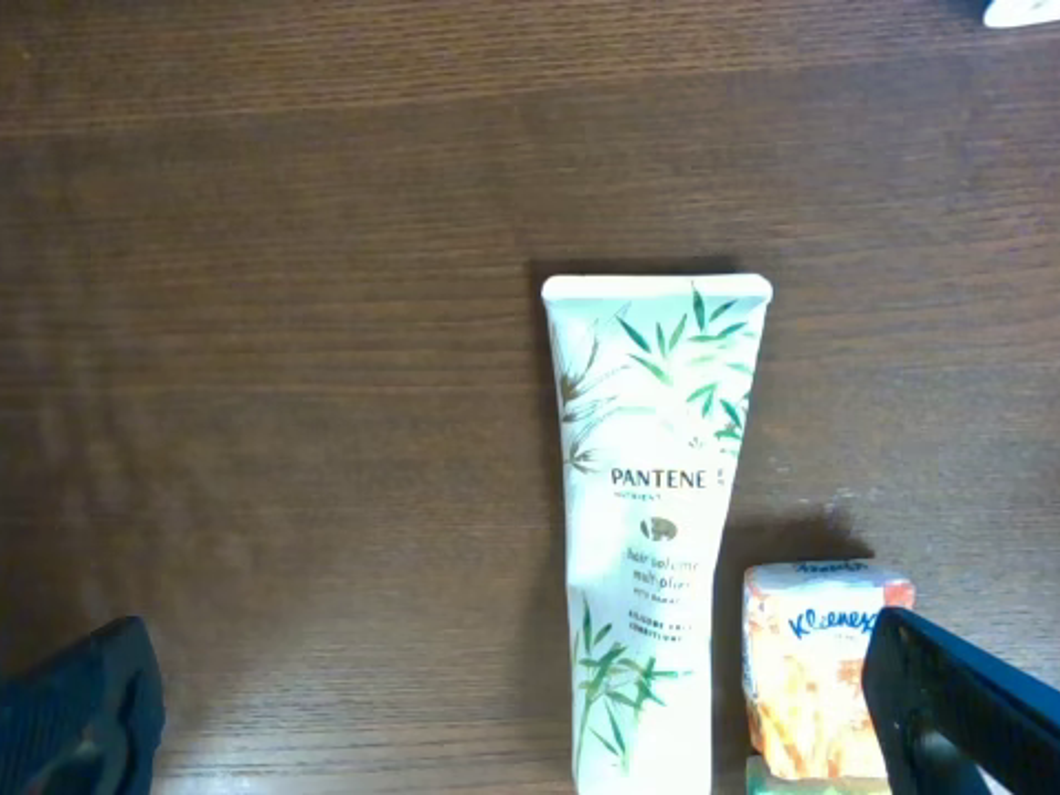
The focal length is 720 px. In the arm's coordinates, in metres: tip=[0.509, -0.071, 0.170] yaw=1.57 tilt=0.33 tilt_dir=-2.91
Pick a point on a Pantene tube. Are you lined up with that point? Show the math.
Pantene tube: at (654, 334)
Where the gripper would land: (552, 425)
Gap right in the picture ≈ 0.034 m
Gap up in the picture ≈ 0.035 m
Picture right, in the arm's axes = (cos(yaw), sin(yaw)) = (cos(1.57), sin(1.57)) = (0.001, 1.000)
Picture up, in the arm's axes = (-sin(yaw), cos(yaw)) = (-1.000, 0.001)
Move = gap right · picture right + gap up · picture up = 0.034 · (0.001, 1.000) + 0.035 · (-1.000, 0.001) = (-0.035, 0.034) m
Goal = tip + move = (0.509, -0.071) + (-0.035, 0.034) = (0.474, -0.037) m
Length of the move = √((-0.035)² + 0.034²) = 0.049 m
Lined up (within 0.02 m)? 0.049 ≥ 0.02, so no
